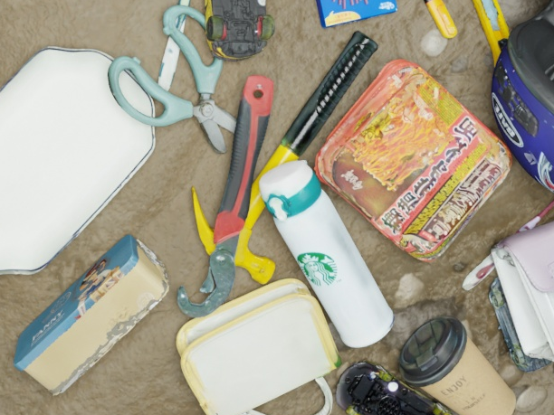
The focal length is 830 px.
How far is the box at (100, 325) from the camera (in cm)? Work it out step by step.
Edge pixels: (29, 375), (156, 256)
Physical size across the line of sight ~ 18.5 cm
Size in pixels = sqrt((156 - 29)**2 + (375 - 256)**2) = 174 px
Depth = focal length * physical size / size in pixels = 830 * 18.5 / 174 = 88.2 cm
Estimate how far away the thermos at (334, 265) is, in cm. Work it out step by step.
Edge pixels: (276, 166), (377, 342)
Physical size across the line of sight ~ 22.0 cm
Size in pixels = sqrt((377 - 276)**2 + (342 - 166)**2) = 203 px
Depth = focal length * physical size / size in pixels = 830 * 22.0 / 203 = 90.0 cm
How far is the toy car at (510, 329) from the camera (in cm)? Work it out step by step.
Edge pixels: (488, 287), (540, 369)
Physical size across the line of sight ~ 11.6 cm
Size in pixels = sqrt((540 - 488)**2 + (369 - 287)**2) = 97 px
Depth = focal length * physical size / size in pixels = 830 * 11.6 / 97 = 99.3 cm
